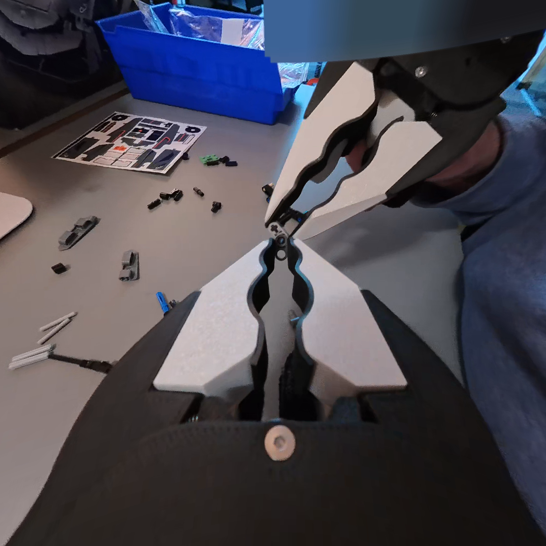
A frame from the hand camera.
Depth comparison between pixel 165,380 and pixel 156,109: which is farther? Format: JSON
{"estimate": "pixel 156,109"}
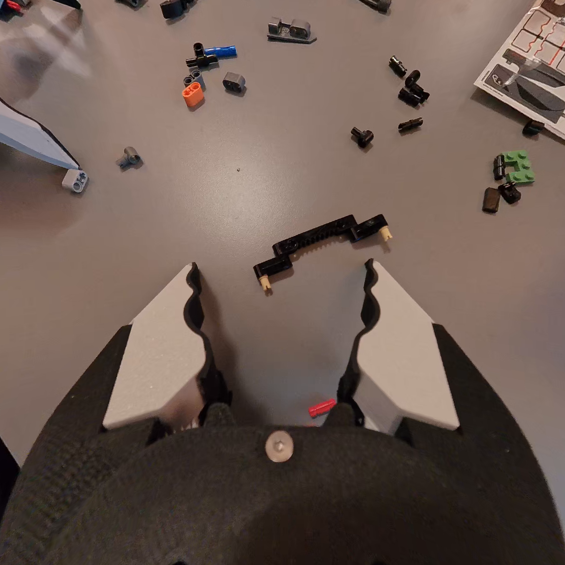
Depth comparison between pixel 135,173 and pixel 326,337: which is farther? Format: JSON
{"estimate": "pixel 135,173"}
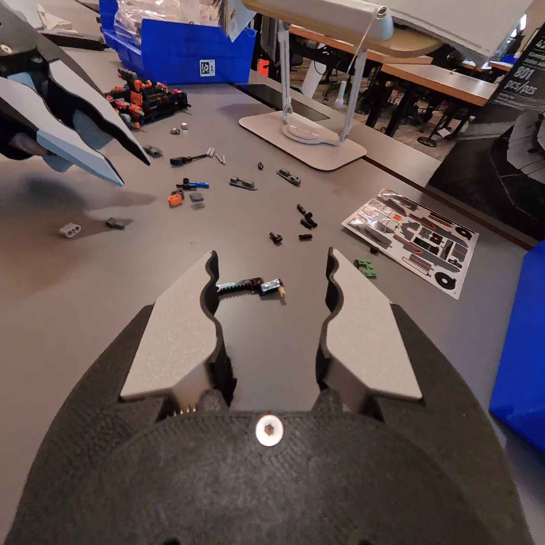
Depth comparison between pixel 54,91 and pixel 77,129: which is farther? Format: JSON
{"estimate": "pixel 77,129"}
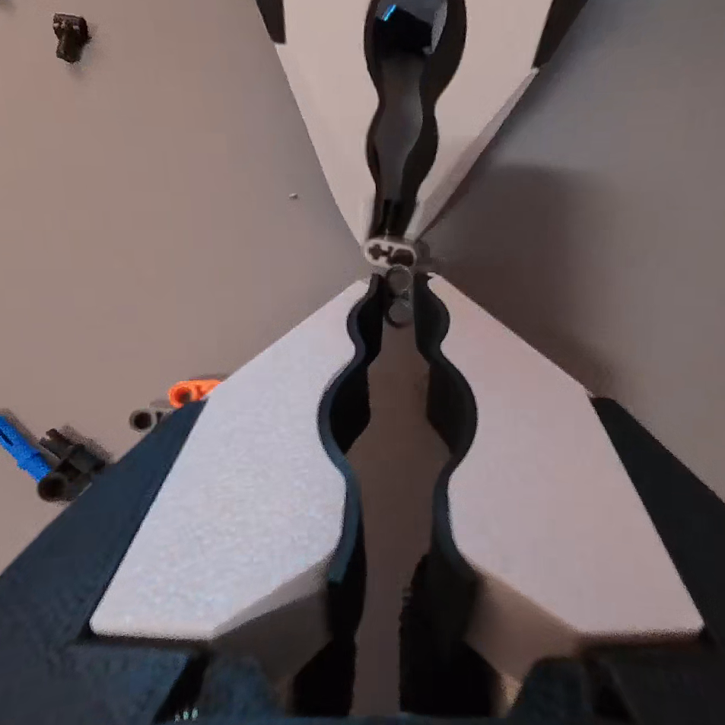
Depth comparison between pixel 33,192 and pixel 454,534: which is farther? Format: JSON
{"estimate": "pixel 33,192"}
